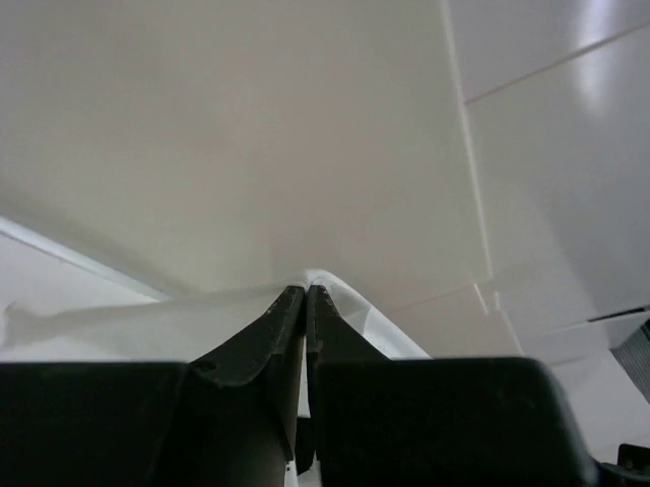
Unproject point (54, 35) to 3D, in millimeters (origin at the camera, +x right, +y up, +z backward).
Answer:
(-208, 170, -310)

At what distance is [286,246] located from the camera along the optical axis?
62.8cm

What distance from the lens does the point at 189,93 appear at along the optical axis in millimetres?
371

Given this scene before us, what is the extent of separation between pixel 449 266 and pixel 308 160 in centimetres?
43.9

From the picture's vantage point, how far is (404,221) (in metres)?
0.62

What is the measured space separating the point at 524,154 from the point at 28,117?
575 mm

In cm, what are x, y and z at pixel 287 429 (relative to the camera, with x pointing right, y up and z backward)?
(-0.7, -4.4, -9.6)

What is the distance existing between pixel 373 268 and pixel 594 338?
124.3 centimetres

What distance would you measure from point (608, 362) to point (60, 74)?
2.19 meters

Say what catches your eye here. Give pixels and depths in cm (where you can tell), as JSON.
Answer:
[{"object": "plain beige wall", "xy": [255, 133], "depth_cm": 42.4}, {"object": "white garment", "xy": [153, 325]}]

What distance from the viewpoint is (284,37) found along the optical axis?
1.111ft

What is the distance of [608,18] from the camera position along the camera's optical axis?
1.275 feet

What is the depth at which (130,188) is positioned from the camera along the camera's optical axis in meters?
0.47

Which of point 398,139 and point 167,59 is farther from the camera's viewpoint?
point 398,139

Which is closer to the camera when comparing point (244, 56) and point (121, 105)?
point (244, 56)

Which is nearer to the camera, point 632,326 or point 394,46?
point 394,46

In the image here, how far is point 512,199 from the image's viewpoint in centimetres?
62.0

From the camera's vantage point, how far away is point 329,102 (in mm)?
405
